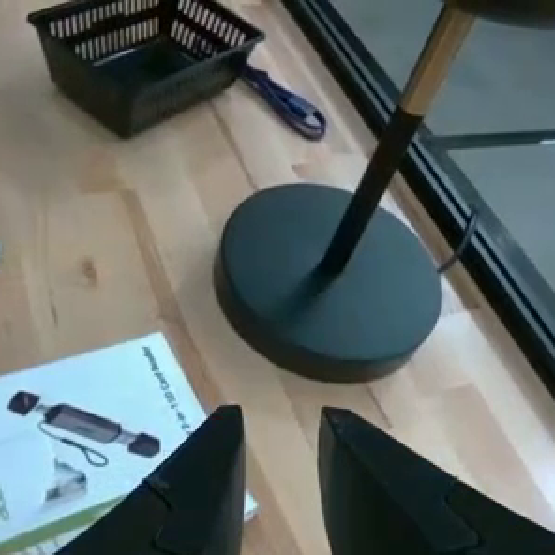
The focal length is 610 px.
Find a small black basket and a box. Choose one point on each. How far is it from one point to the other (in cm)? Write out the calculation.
Small black basket: at (145, 55), depth ≈ 52.8 cm
Box: at (70, 424), depth ≈ 29.3 cm
Offset across the image ≈ 28.5 cm
Depth offset = 52.8 − 29.3 = 23.5 cm
Straight-line distance = √(offset across the image² + depth offset²) = √(28.5² + 23.5²) = 36.9 cm
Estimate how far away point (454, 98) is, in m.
2.342
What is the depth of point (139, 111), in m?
0.442
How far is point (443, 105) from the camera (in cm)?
229.7
